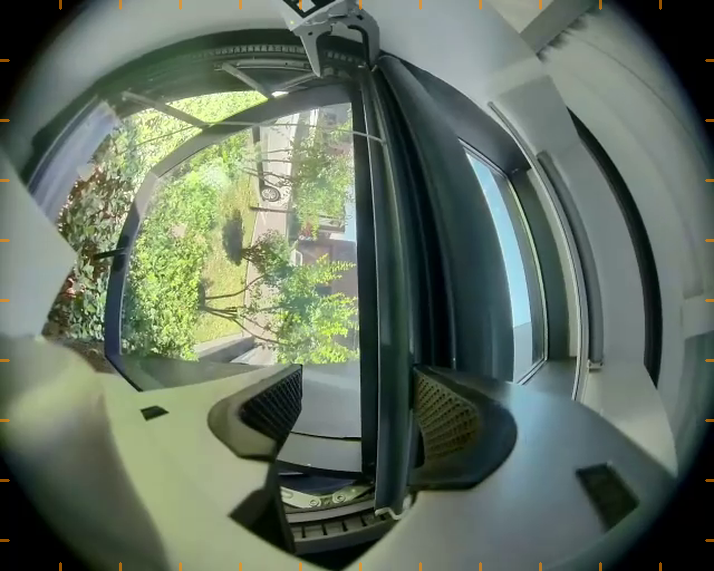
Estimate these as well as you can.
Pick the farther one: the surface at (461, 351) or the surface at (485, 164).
The surface at (485, 164).
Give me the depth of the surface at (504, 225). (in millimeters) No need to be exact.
512 mm.
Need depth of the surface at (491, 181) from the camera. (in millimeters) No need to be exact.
513 mm.
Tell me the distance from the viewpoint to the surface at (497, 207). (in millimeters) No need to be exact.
509 mm.
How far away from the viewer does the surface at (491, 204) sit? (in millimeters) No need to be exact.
497 mm.
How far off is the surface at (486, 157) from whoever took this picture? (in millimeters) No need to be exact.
460 mm.
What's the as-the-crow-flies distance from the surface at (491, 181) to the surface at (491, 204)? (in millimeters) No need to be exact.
127 mm.
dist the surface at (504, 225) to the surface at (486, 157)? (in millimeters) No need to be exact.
271 mm.
